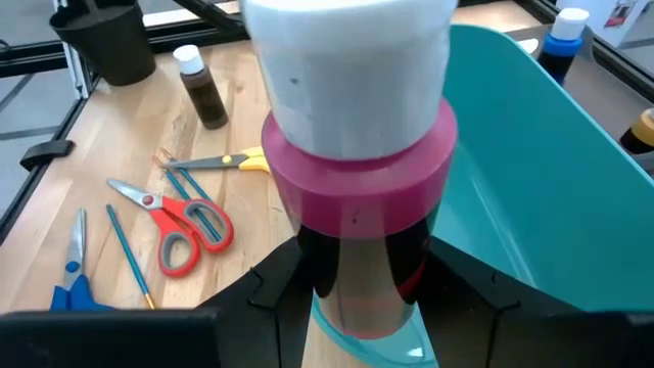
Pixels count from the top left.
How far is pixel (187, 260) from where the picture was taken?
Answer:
approximately 29.9 cm
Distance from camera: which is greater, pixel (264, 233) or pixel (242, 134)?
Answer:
pixel (242, 134)
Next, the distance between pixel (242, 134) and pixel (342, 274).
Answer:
approximately 36.9 cm
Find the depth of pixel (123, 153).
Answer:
approximately 41.7 cm
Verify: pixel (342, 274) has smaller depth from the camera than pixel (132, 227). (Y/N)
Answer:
Y
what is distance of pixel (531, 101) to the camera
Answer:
approximately 24.6 cm
